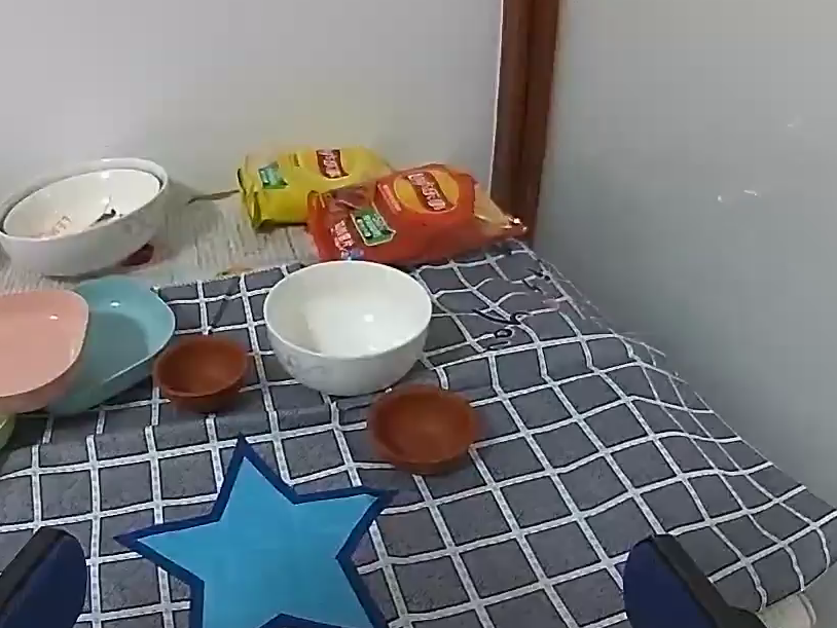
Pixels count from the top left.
Operator: Should someone behind the camera, looking the same way, grab the blue star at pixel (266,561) with their right or left hand if they want to reach across their body?
Robot: right
Operator: If the camera had to dodge the blue star, which way should it dodge, left or right?
Robot: right
